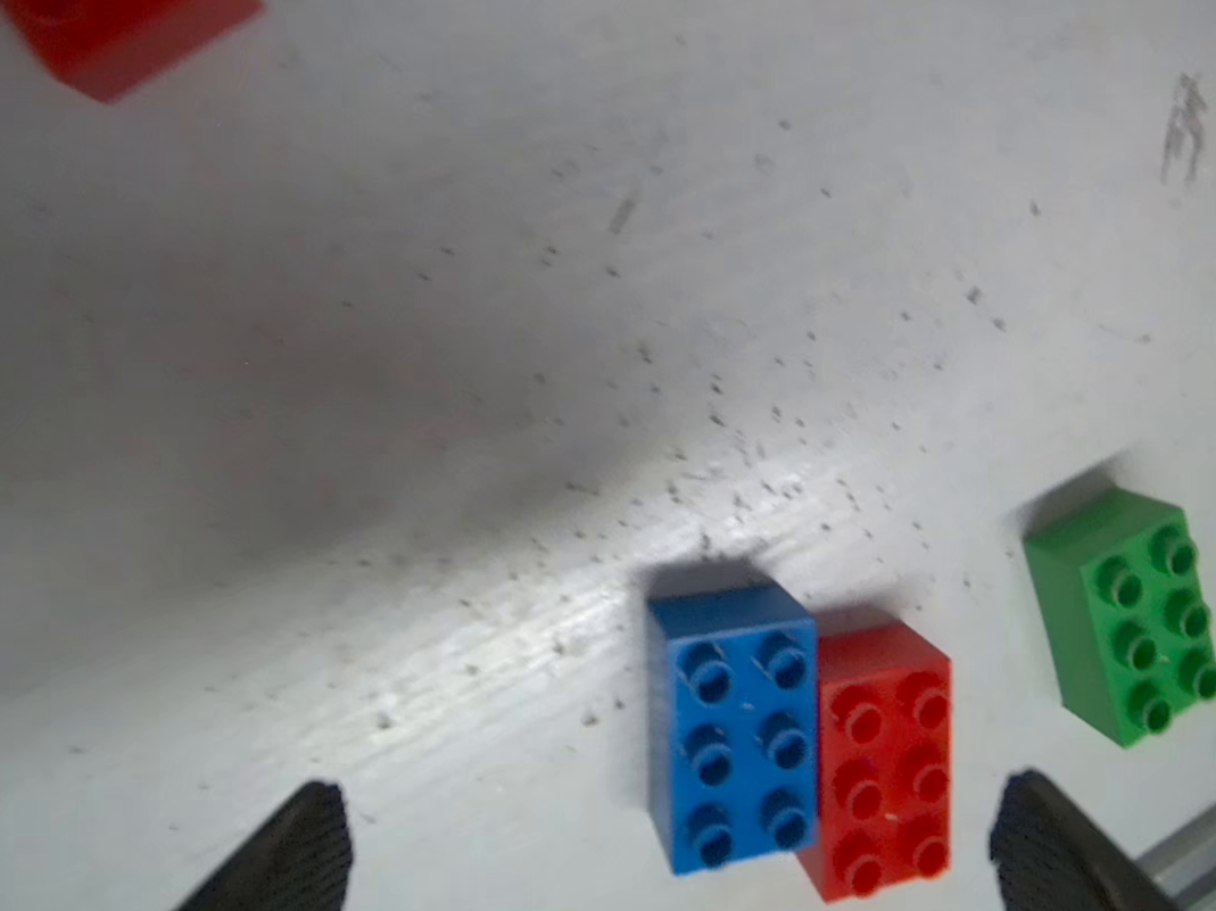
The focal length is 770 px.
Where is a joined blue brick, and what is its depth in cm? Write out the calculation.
Position in the image: (733, 643)
Opposite edges: (651, 729), (815, 728)
Apparent size = sqrt((815 - 651)^2 + (729 - 728)^2) = 164 px
Actual size: about 3.4 cm
Depth = focal length * actual size / apparent size = 770 * 3.4 / 164 = 16.0 cm
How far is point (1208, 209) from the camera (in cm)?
19.8
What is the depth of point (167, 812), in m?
0.146
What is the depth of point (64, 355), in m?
0.134
